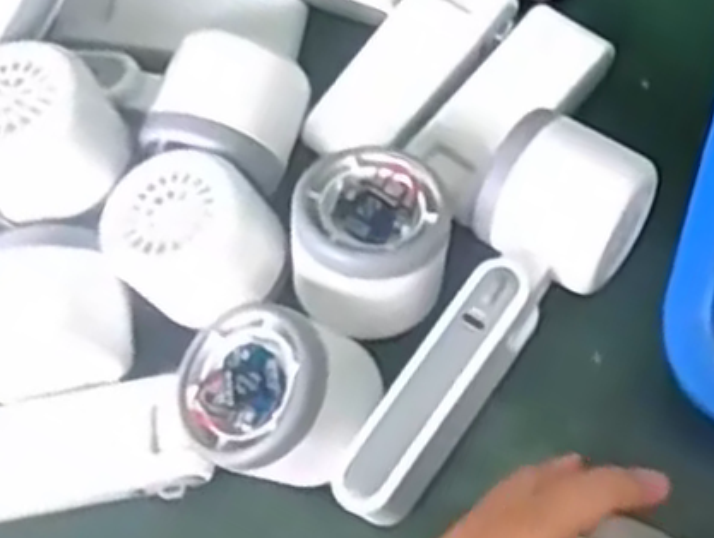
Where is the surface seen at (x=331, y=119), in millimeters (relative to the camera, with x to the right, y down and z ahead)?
(-10, -63, 489)

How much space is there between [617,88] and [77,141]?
0.222 meters

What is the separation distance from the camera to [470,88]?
0.474 m

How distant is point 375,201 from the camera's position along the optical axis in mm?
433

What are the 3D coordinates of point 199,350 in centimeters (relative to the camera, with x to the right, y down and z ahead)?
(-5.5, 2.9, 42.4)

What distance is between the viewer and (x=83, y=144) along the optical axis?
0.440m

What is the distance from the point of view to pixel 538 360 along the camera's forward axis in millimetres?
441

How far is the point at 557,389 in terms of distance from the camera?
437 millimetres

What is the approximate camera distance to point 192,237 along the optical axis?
0.436 meters

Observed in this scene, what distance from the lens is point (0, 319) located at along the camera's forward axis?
18.05 inches

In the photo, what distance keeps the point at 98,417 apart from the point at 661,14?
290 mm

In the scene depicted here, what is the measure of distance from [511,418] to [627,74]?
0.164 m

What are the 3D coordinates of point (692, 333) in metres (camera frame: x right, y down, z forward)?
(0.121, 0.024, 0.403)

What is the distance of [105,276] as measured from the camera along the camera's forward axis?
0.452 m

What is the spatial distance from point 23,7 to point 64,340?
5.09 inches

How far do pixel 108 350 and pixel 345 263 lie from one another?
0.102m

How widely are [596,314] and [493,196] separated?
2.55 inches

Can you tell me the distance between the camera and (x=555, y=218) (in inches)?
16.63
